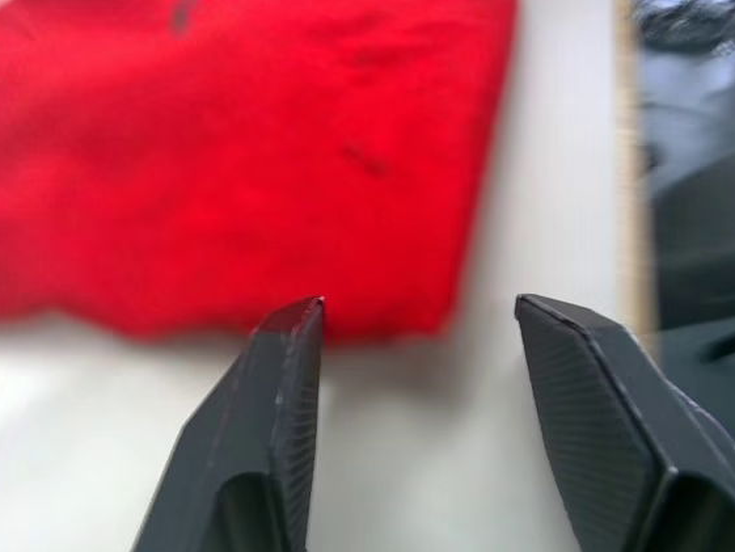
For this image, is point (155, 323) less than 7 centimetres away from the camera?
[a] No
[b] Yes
a
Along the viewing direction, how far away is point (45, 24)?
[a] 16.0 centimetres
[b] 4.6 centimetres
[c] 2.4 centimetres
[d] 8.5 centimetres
a
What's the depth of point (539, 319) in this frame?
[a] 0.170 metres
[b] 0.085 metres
b
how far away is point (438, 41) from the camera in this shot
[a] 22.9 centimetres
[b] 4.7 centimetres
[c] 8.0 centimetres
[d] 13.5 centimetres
d
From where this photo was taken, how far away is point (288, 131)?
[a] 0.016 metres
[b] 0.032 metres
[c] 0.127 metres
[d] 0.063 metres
c
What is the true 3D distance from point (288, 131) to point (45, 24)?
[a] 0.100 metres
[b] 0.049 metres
a
